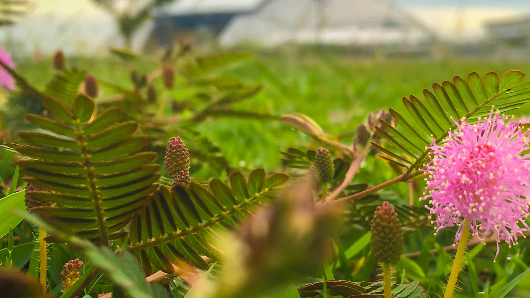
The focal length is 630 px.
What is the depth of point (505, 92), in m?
0.113
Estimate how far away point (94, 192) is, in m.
0.102
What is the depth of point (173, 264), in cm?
11.2
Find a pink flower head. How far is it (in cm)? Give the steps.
Location: (484, 178)
Edge pixels: (482, 236), (489, 114)
Span in the image = sqrt((489 - 482)^2 + (236 - 114)^2) = 122 px
True span ≈ 1.9 cm
Distance from the camera = focal length * true span / span in the image = 630 * 1.9 / 122 = 9.8 cm
